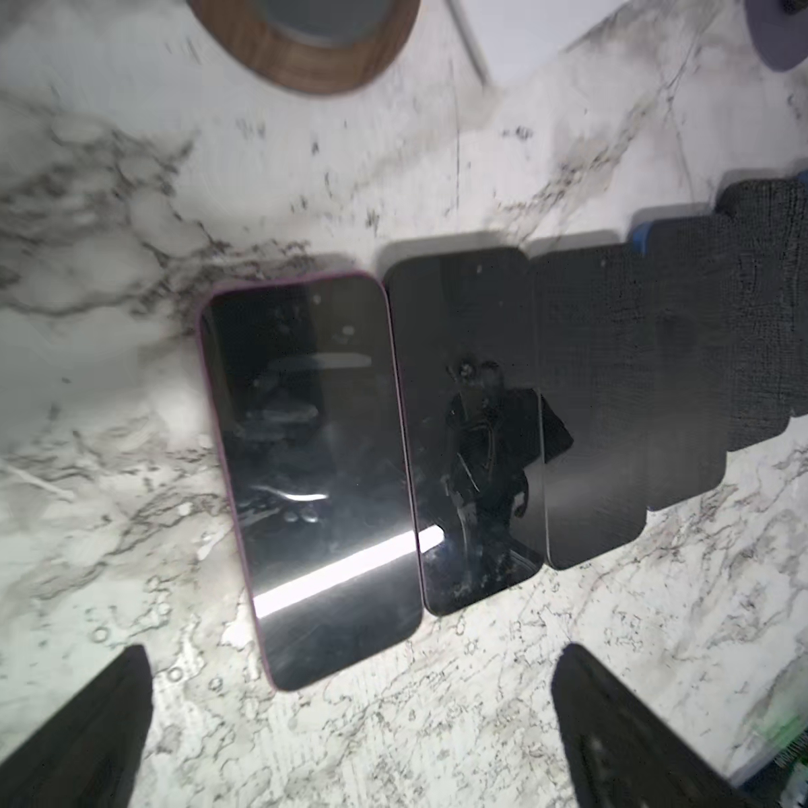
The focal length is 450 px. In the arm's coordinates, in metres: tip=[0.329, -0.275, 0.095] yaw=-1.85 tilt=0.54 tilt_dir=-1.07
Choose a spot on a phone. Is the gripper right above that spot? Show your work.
Phone: at (297, 355)
Going straight down, the gripper lands at: (260, 541)
Gap right in the image ≈ 0.014 m
Gap up in the image ≈ 0.064 m
Image right, in the arm's axes = (cos(yaw), sin(yaw)) = (cos(-1.85), sin(-1.85)) = (-0.276, -0.961)
Image up, in the arm's axes = (-sin(yaw), cos(yaw)) = (0.961, -0.276)
Move = gap right × image right + gap up × image up = 0.014 × (-0.276, -0.961) + 0.064 × (0.961, -0.276) = (0.058, -0.031) m
New position = tip + move = (0.329, -0.275) + (0.058, -0.031) = (0.387, -0.306) m
Distance to move = √(0.058² + (-0.031)²) = 0.066 m
Lined up (within 0.02 m)? 0.066 ≥ 0.02, so no
